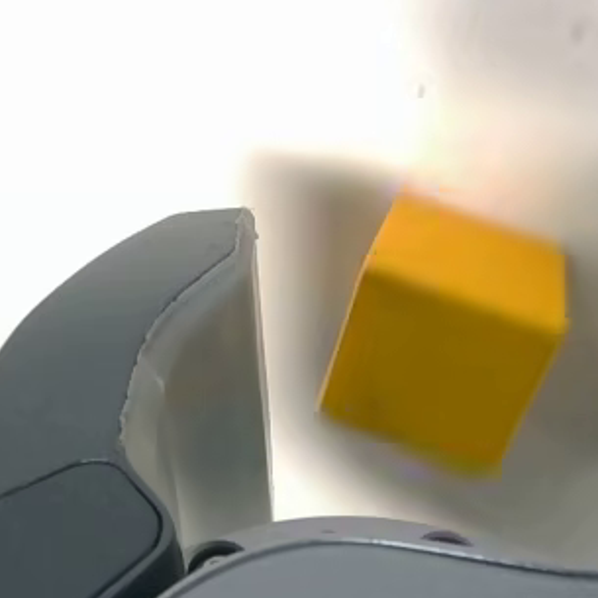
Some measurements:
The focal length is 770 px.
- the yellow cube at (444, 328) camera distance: 14.9cm.
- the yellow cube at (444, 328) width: 3.9cm.
